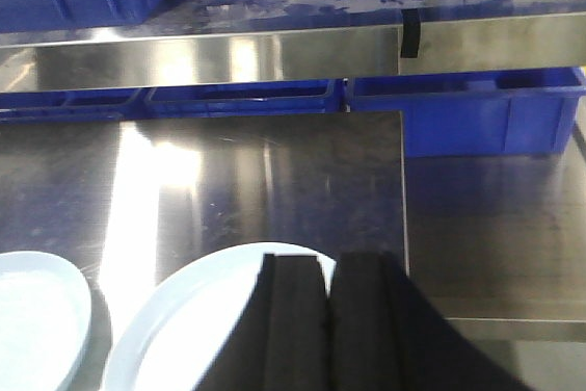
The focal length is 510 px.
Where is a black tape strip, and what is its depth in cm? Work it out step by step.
Position in the image: (409, 32)
Edge pixels: (410, 57), (411, 9)
Size in the image = √((411 − 410)² + (57 − 9)²) = 48 px
Actual size ≈ 5.1 cm
Distance from the camera = focal length × actual size ÷ size in the image = 510 × 5.1 ÷ 48 = 54.2 cm
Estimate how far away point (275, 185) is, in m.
0.490
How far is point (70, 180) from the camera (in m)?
0.534
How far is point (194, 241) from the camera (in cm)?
44.3
